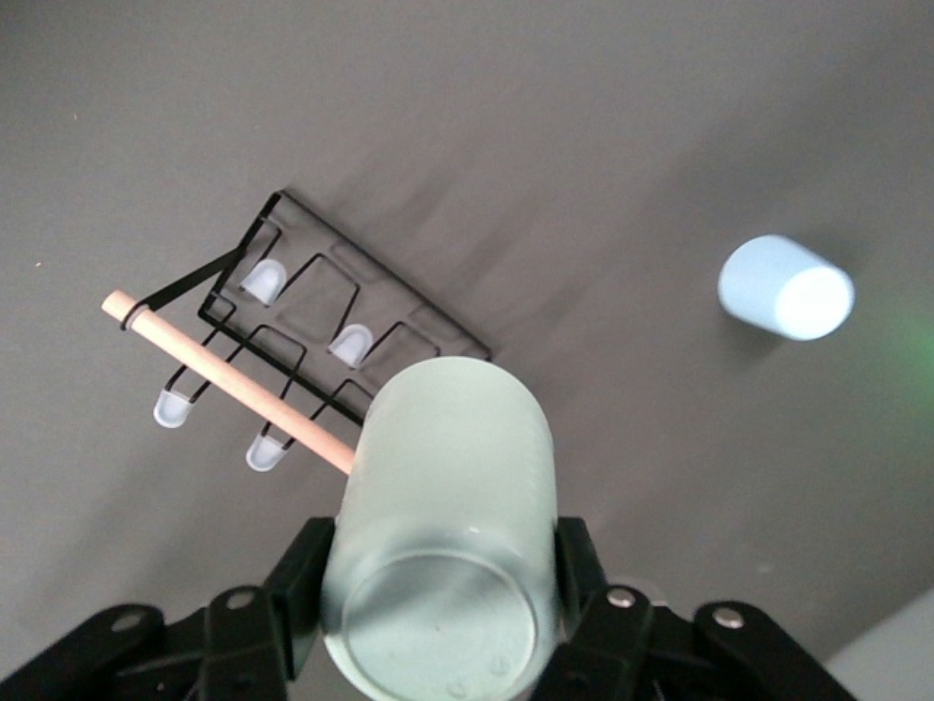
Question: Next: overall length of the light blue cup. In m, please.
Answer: 0.104

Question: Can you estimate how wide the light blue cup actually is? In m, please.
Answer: 0.068

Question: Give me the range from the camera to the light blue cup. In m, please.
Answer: 0.411

